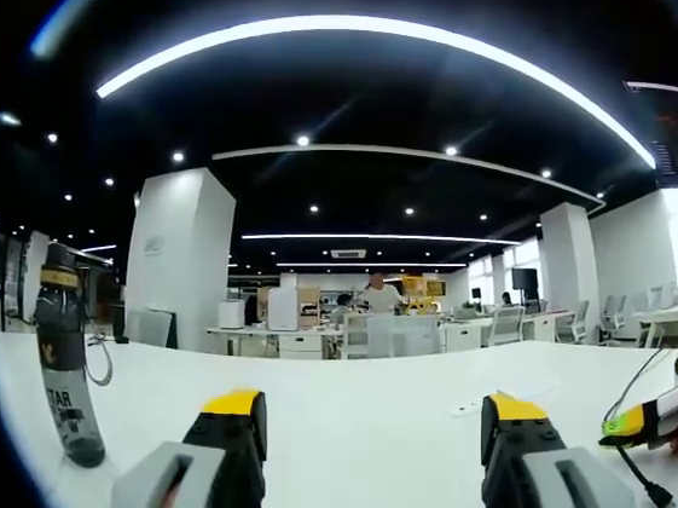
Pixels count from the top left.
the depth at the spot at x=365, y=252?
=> It's about 17.5 ft away.
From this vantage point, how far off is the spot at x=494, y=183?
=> The spot at x=494, y=183 sits about 10.7 ft away.
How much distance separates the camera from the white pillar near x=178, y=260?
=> Its depth is about 7.4 ft.
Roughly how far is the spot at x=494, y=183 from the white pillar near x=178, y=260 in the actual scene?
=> That's roughly 14.0 ft.
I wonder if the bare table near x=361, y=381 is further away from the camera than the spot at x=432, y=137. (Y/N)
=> N
